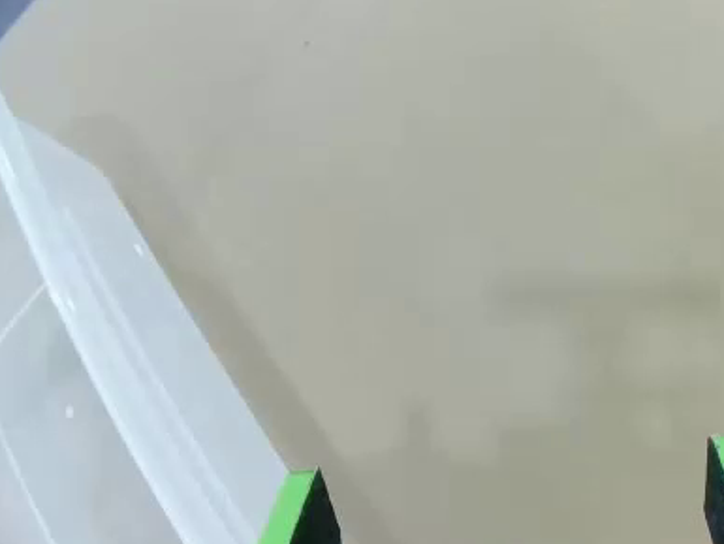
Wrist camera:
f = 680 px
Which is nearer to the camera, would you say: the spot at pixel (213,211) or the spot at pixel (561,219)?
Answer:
The spot at pixel (561,219)
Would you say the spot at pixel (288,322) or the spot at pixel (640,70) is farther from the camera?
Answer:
The spot at pixel (288,322)
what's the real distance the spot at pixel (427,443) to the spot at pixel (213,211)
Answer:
13.5 cm
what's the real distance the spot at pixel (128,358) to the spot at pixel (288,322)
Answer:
9.6 cm
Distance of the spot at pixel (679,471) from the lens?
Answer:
21.7 cm
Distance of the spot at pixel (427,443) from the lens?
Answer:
25.1 cm
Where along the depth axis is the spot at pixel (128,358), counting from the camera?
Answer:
18.8 cm
